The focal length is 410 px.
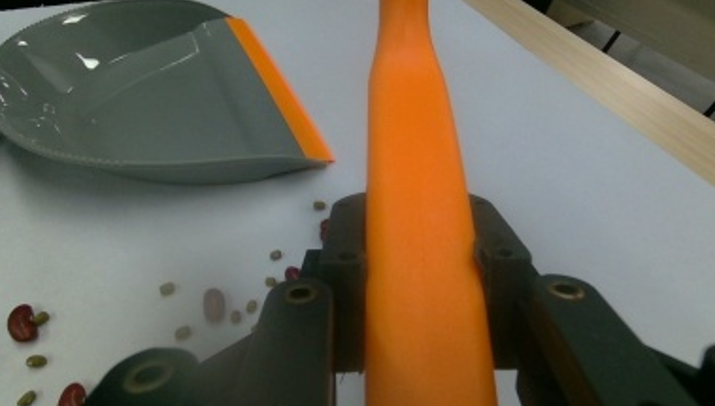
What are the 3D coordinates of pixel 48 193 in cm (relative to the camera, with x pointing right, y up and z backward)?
(-15.5, 0.5, -21.0)

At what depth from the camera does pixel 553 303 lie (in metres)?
0.063

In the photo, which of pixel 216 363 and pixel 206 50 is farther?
pixel 206 50

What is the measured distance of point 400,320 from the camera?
0.072 meters

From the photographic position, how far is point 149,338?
16.4 centimetres

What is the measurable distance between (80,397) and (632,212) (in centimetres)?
26.3

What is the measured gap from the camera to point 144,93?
10.38 inches

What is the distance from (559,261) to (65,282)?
22.2 centimetres

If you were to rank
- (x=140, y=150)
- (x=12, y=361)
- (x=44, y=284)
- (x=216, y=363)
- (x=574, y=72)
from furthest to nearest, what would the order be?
(x=574, y=72)
(x=140, y=150)
(x=44, y=284)
(x=12, y=361)
(x=216, y=363)

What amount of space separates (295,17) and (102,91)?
15.7cm

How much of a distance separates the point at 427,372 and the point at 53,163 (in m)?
0.239

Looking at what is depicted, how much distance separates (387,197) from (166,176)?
0.155 m

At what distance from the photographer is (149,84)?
271mm

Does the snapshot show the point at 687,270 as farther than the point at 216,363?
Yes

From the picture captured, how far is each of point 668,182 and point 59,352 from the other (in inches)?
12.21

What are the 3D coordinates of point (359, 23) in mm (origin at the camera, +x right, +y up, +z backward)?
(2, 148, -339)

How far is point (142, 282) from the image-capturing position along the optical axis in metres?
0.180

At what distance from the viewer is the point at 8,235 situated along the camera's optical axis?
0.635 ft

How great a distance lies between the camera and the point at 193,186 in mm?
216

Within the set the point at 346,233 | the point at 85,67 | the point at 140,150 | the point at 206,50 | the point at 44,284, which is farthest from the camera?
the point at 206,50

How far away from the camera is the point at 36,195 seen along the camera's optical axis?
0.687 ft

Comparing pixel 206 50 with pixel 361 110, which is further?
pixel 206 50

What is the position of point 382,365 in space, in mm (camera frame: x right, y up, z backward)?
(4, -28, -69)
